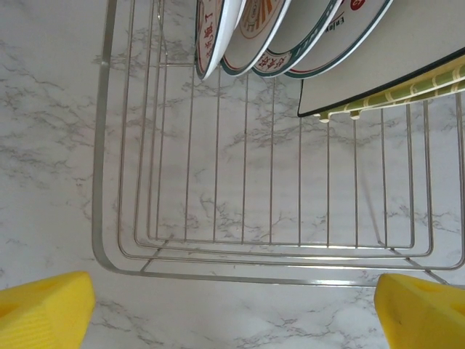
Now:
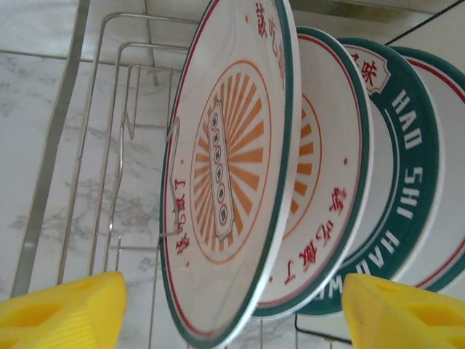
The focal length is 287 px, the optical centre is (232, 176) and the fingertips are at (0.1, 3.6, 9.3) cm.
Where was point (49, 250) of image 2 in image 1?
[119, 78]
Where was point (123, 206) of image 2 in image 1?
[169, 46]
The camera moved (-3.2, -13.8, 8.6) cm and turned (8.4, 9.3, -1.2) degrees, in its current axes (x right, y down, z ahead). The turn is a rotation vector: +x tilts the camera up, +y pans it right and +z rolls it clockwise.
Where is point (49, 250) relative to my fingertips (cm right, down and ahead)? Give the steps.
In image 1: (119, 78)
Lens distortion: small
Without the rotation = (119, 78) rotated by (-8.4, -9.3, 1.2) degrees = (69, 114)
Shift in y = 114 − 250 = -136 px
Pixels from centre = 114 − 176 = -62 px
Depth = (focal length × move down − pixels from centre × move ahead) / shift = (287 × (-13.8) − (-62) × 8.6) / (-136) = (-3960.6 − (-533.2)) / (-136) = -3427.4 / (-136) = 25.2 cm
Right of the camera ≈ -16.3 cm
Down from the camera ≈ 6.5 cm
From the fingertips = (right, down, depth) − fingertips = (-16.3, 6.5, 25.2) − (0.1, 3.6, 9.3) = (-16.4, 2.9, 15.9) cm
If I closed now, would that point be between the fingertips? no
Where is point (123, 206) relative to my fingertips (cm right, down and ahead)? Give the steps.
In image 1: (169, 46)
Lens distortion: small
Without the rotation = (169, 46) rotated by (-8.4, -9.3, 1.2) degrees = (125, 87)
Shift in y = 87 − 206 = -119 px
Pixels from centre = 87 − 176 = -89 px
Depth = (focal length × move down − pixels from centre × move ahead) / shift = (287 × (-13.8) − (-89) × 8.6) / (-119) = (-3960.6 − (-765.4)) / (-119) = -3195.2 / (-119) = 26.9 cm
Right of the camera = (x − centre x) × depth / focal length = (123 − 232) × 26.9 / 287 = -10.2 cm
Down from the camera = (y − centre y) × depth / focal length = (206 − 176) × 26.9 / 287 = 2.8 cm
From the fingertips = (right, down, depth) − fingertips = (-10.2, 2.8, 26.9) − (0.1, 3.6, 9.3) = (-10.3, -0.8, 17.6) cm
If I closed now, would that point be between the fingertips? no
